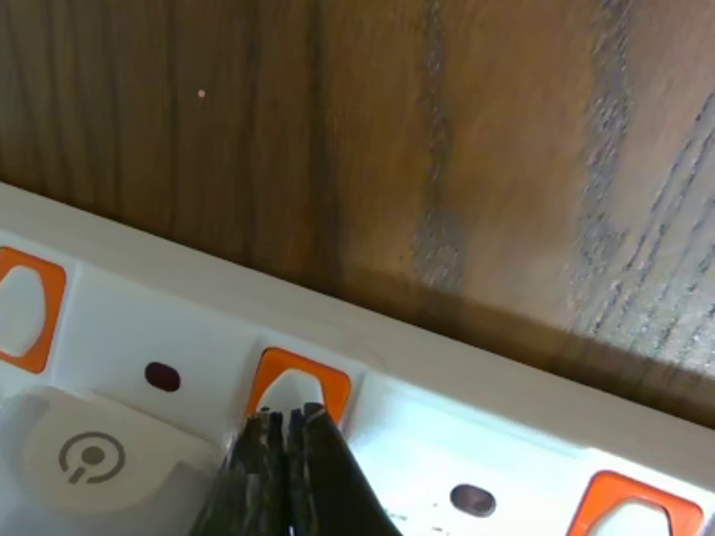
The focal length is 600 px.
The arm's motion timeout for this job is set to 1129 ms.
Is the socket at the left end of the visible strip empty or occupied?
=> It is occupied by a white plug.
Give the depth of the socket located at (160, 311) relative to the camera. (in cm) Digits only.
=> 10.1
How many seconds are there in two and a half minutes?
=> There are 150 seconds in two and a half minutes.
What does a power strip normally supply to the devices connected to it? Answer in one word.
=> Electricity
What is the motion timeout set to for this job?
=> The motion timeout is set to 1129 ms.
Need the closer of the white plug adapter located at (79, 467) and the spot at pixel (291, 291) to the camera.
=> white plug adapter located at (79, 467)
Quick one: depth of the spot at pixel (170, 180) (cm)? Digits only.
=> 11.2
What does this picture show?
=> A close-up of a white power strip with orange-framed switches on a dark brown wood-grain surface, with a dark gripper tip reaching over one of the switches.
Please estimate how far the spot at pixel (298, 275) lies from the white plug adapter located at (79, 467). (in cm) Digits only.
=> 5.2
